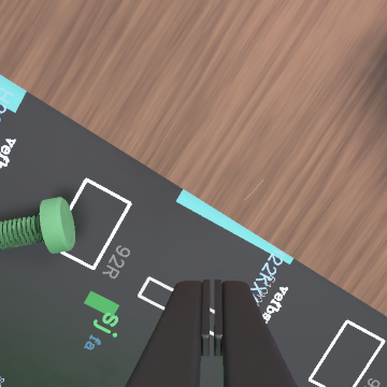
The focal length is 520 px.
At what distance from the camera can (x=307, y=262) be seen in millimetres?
318

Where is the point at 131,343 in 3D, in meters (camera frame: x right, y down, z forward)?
(-0.038, 0.093, 0.325)

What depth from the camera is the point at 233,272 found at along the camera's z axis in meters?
0.319

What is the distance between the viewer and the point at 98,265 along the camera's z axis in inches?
12.44

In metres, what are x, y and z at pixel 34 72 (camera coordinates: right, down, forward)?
(-0.088, -0.067, 0.295)

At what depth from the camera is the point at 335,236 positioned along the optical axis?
31.6 cm

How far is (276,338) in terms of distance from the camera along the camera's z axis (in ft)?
1.074

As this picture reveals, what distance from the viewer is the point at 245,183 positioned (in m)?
0.308

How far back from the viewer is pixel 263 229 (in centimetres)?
31.4

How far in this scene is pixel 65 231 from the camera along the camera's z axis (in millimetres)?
286

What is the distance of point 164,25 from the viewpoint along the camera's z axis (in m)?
0.292

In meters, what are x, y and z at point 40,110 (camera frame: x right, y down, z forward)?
(-0.086, -0.047, 0.300)
